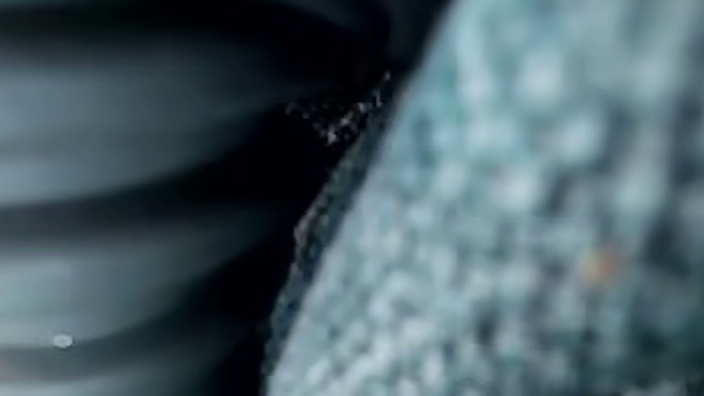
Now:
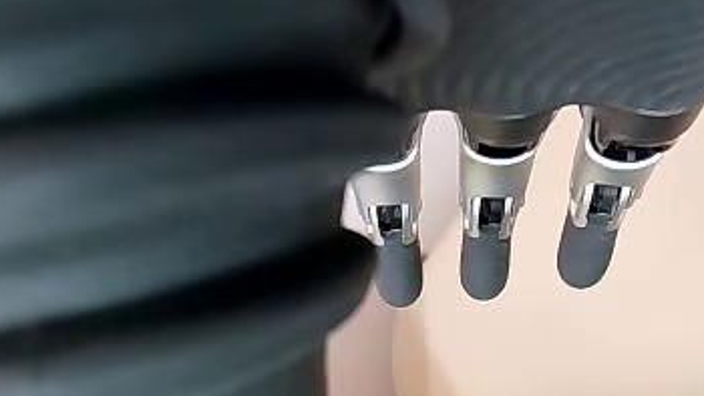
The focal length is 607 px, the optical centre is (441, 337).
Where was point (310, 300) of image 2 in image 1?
on the gripper
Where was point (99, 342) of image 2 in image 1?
on the gripper
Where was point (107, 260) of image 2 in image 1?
on the gripper
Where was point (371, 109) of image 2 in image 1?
on the gripper
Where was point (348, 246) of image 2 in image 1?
on the gripper
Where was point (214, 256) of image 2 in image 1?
on the gripper
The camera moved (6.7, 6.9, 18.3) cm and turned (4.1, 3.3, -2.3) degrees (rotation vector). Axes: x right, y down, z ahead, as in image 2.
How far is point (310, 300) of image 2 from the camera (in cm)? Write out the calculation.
Same point in image 1: it moves with the camera, so can't triangulate
Depth by eye ≈ 6.0 cm
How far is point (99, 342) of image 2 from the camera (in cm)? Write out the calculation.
Same point in image 1: it moves with the camera, so can't triangulate
Depth by eye ≈ 5.2 cm
